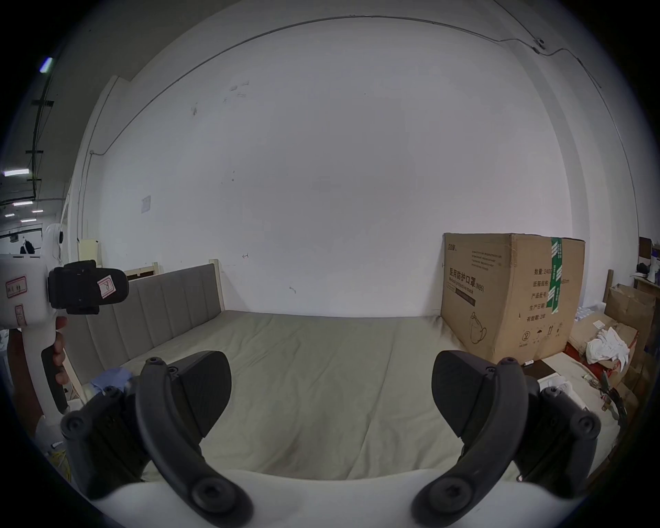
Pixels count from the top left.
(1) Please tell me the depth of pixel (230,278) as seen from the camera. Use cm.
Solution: 128cm
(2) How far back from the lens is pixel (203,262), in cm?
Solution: 131cm
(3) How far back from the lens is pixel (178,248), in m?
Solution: 1.34m
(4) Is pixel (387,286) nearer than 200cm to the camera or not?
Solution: Yes
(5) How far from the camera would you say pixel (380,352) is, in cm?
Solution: 75cm
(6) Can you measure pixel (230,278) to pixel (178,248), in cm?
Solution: 63cm
